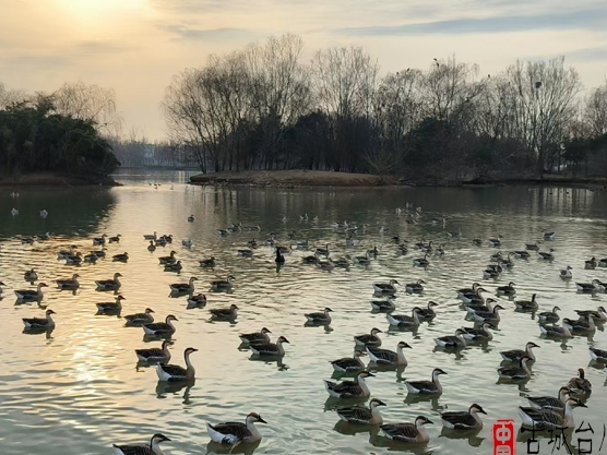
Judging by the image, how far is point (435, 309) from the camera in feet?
68.9

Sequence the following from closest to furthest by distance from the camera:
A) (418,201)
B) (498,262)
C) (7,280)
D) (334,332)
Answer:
(334,332)
(7,280)
(498,262)
(418,201)

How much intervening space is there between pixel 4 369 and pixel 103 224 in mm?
29573

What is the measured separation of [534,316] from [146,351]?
38.3 ft

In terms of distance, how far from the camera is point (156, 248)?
108 feet

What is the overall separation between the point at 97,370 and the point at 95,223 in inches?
1207

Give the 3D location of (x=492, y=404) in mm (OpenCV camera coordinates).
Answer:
(3692, 3447, 13073)

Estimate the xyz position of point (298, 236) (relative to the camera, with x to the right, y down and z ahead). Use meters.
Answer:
(-0.28, 0.50, 38.38)

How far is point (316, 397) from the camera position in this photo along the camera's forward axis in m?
13.4

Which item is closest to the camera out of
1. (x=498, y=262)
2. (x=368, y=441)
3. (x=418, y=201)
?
(x=368, y=441)

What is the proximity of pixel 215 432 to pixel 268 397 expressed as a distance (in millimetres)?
2289

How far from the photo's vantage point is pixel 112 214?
164 ft

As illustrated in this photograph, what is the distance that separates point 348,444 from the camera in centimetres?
1142

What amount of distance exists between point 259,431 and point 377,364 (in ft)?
14.9

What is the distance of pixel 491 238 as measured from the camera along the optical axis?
3612cm

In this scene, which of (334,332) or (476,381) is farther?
(334,332)

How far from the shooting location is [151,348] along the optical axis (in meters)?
15.5

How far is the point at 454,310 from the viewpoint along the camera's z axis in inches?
823

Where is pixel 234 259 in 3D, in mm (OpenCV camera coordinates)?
(-3137, 1433, 30305)

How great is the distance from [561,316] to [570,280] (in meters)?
6.33

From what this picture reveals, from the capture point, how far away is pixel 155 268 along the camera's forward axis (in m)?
27.5

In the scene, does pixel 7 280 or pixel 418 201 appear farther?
pixel 418 201

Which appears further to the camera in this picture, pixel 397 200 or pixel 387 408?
pixel 397 200
